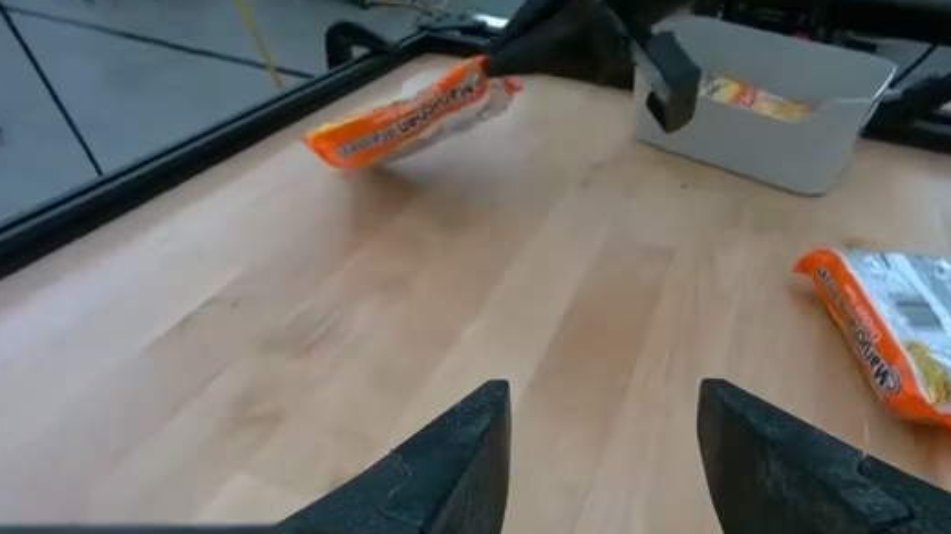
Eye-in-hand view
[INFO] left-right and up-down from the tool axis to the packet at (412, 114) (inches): left: 4.1 and up: 1.8
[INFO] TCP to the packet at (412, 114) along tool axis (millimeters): 310
